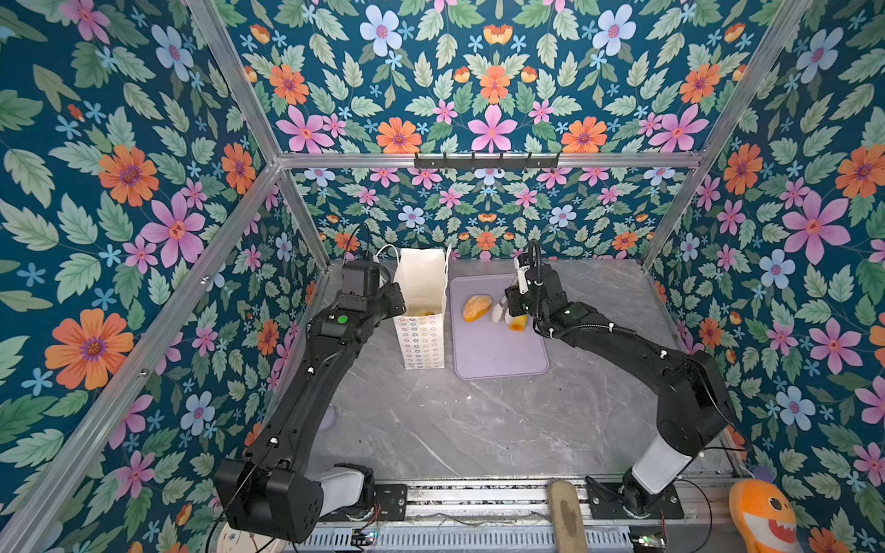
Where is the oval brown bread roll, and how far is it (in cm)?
(475, 306), 104.1 cm
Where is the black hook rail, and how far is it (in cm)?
(445, 162), 93.7 cm
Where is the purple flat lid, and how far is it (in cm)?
(330, 418), 86.0 cm
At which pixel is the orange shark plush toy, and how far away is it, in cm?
(764, 516), 66.8 cm
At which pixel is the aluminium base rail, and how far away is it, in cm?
(479, 516), 74.3 cm
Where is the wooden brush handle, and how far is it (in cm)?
(569, 530), 69.1 cm
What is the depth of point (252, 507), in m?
0.419
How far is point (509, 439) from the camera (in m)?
0.848
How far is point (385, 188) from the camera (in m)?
1.037
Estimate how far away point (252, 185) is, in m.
0.867
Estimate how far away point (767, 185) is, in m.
0.765
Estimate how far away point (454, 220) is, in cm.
113.6
